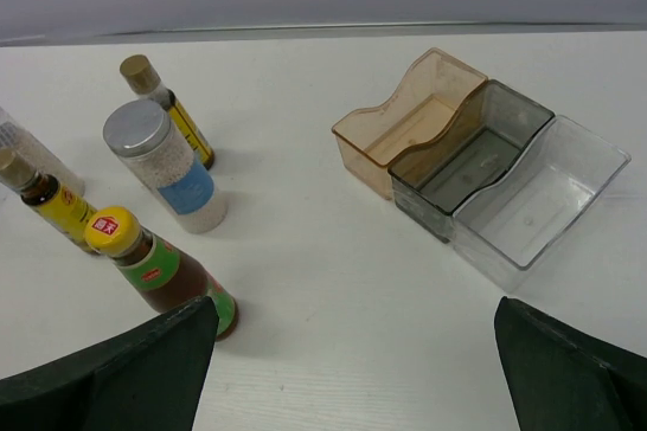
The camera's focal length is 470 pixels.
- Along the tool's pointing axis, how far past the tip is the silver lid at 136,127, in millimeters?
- roughly 253 millimeters
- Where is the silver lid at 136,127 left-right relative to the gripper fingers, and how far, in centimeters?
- 18.8 centimeters left
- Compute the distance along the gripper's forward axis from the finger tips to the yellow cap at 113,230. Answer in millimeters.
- roughly 119 millimeters
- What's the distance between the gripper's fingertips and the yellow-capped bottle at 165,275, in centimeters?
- roughly 23.8 centimeters
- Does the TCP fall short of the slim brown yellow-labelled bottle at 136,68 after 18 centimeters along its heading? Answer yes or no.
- yes
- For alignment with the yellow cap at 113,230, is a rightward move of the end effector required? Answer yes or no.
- no
